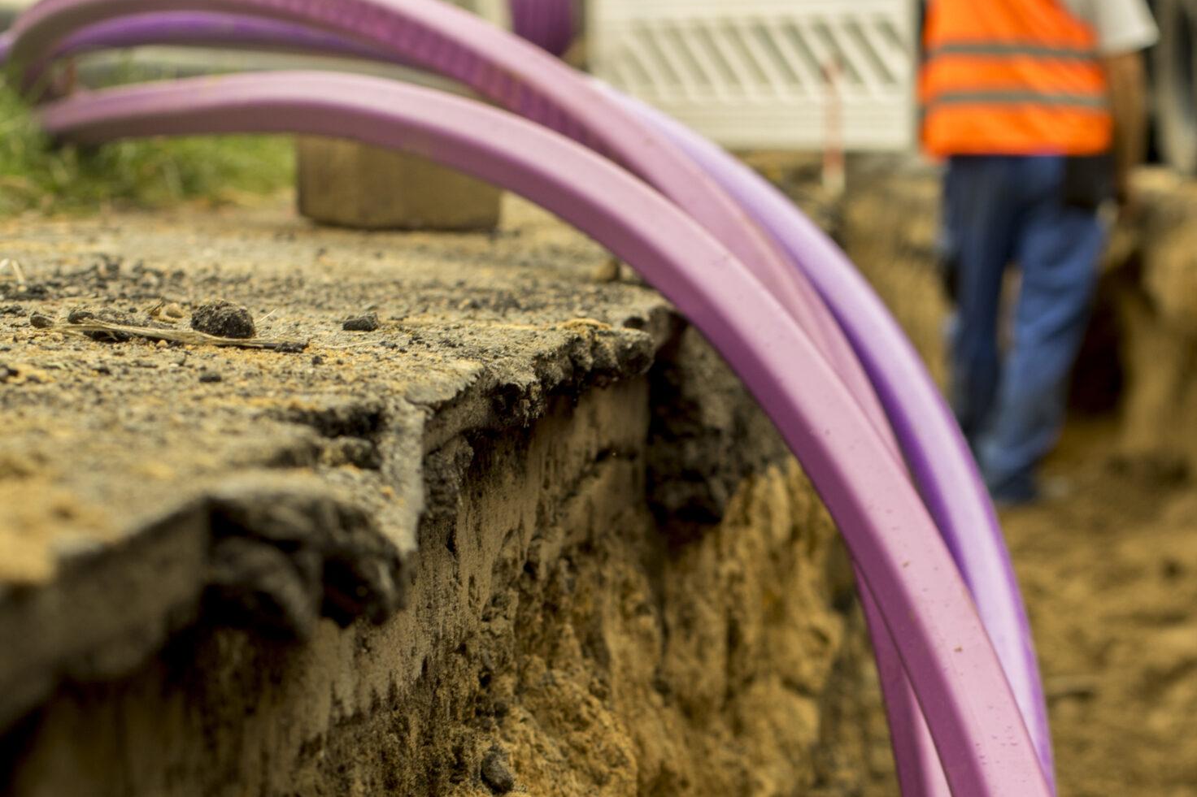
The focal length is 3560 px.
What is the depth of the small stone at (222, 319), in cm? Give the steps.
Opposite edges: (191, 317), (254, 323)
Actual size: about 5.7 cm
Size in pixels = sqrt((254 - 191)^2 + (323 - 317)^2) = 63 px
Depth = focal length * actual size / size in pixels = 3560 * 5.7 / 63 = 322.1 cm
